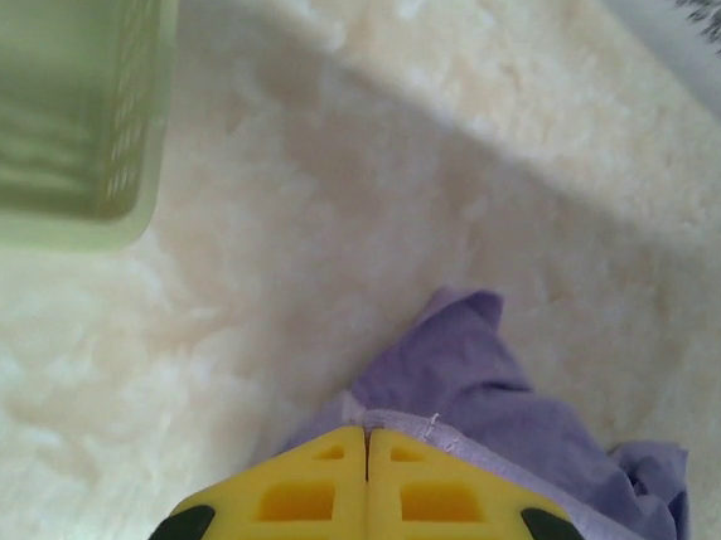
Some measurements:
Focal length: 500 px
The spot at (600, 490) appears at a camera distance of 0.381 m.
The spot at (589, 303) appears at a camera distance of 0.416 m.
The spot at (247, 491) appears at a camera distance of 0.068 m.
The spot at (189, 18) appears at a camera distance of 0.244 m.
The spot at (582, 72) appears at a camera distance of 0.407 m.
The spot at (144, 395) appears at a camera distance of 0.236 m.
